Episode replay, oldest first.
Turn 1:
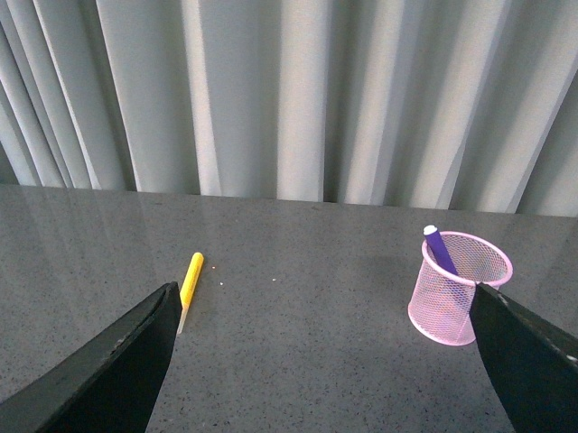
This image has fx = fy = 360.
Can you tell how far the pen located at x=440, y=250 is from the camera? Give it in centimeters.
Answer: Approximately 39 cm.
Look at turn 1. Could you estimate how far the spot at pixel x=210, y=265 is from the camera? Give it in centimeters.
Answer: Depth: 50 cm.
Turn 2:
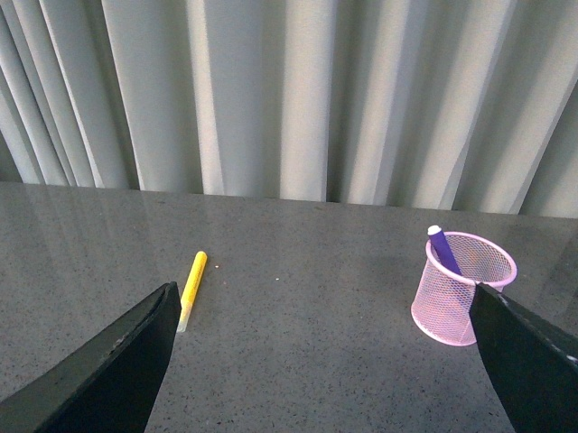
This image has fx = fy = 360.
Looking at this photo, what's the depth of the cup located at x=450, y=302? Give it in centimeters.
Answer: Estimated at 37 cm.
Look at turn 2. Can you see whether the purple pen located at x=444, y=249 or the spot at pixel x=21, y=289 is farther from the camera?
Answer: The spot at pixel x=21, y=289 is the farther one.
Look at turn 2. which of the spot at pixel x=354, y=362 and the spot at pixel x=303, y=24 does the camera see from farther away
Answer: The spot at pixel x=303, y=24 is further away.
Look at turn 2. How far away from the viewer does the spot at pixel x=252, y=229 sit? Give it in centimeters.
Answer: Approximately 59 cm.
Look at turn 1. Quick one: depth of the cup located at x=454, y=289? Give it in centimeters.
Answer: Maybe 36 cm.
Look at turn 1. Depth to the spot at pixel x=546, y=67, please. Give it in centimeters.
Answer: The spot at pixel x=546, y=67 sits about 53 cm away.
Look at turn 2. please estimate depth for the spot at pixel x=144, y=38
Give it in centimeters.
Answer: Its depth is about 54 cm.
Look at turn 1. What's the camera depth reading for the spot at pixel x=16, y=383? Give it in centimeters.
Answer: 34 cm from the camera.
